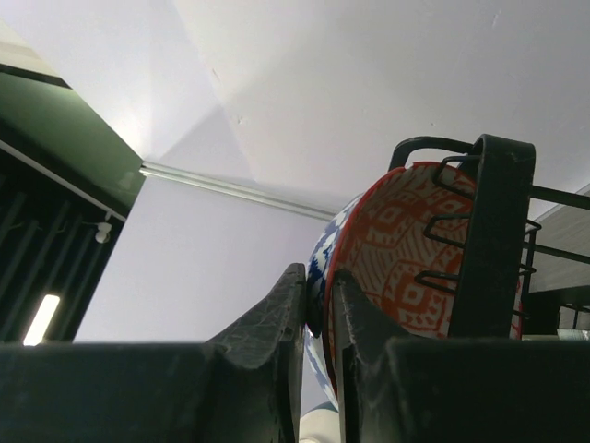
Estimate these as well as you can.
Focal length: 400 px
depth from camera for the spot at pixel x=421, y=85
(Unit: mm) 483 millimetres.
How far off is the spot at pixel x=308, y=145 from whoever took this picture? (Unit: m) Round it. 0.73 metres.
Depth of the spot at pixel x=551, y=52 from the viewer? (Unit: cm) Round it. 37 centimetres.
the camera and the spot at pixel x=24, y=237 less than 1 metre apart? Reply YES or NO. NO.
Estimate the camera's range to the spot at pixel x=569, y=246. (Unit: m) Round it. 0.54 metres.
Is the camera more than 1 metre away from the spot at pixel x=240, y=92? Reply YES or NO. NO.
